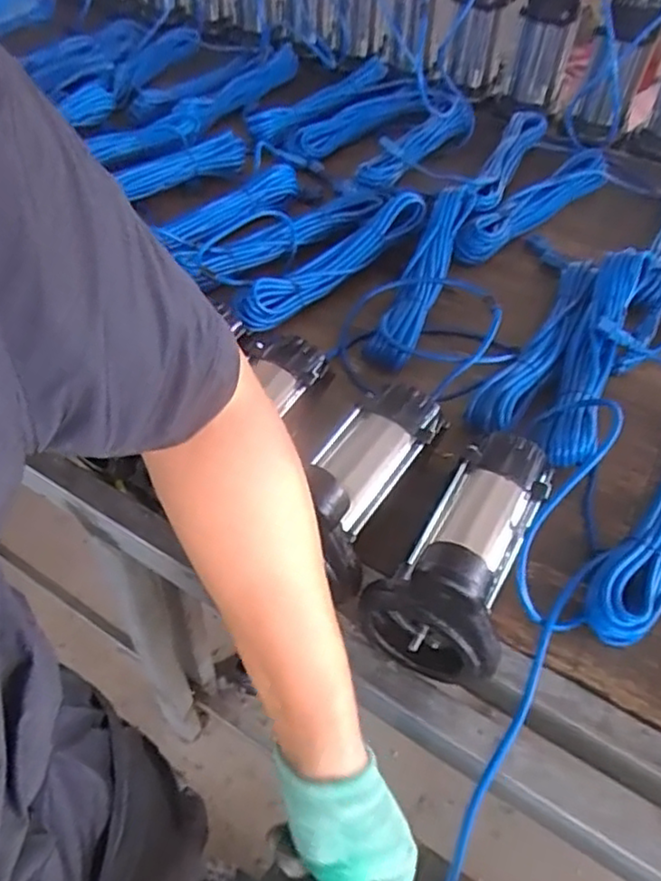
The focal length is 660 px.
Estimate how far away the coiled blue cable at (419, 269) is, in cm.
89.1
